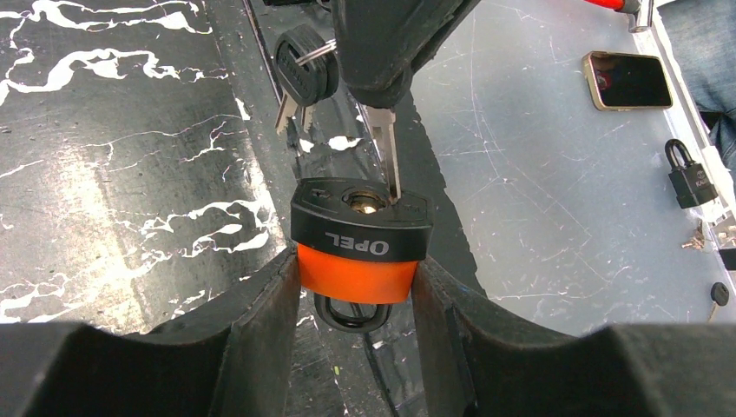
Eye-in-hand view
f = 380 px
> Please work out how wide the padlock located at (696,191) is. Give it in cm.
4.5 centimeters or so.
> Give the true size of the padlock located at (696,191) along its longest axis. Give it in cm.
Estimated 9.1 centimeters.
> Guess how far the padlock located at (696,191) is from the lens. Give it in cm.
Depth: 46.7 centimeters.
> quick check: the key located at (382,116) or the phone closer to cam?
The key.
